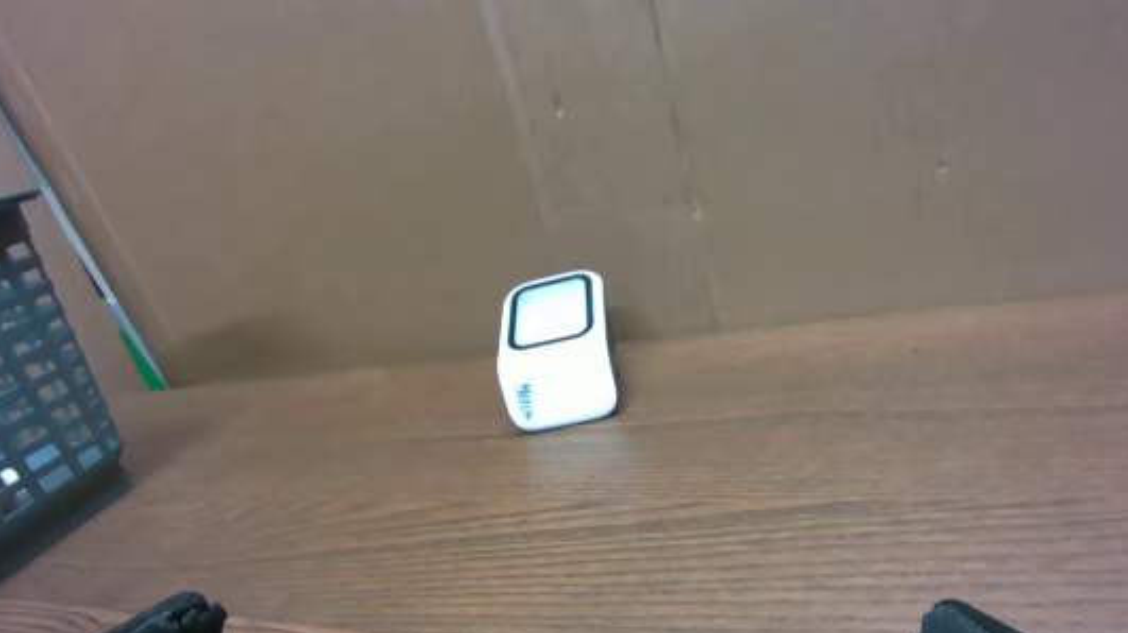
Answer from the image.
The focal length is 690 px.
Q1. Keeping the scanner where it is, which way must the basket at (13, 406) be moved to reach it, right or left?
A1. right

Q2. width of the scanner less than 16 centimeters?
A2. yes

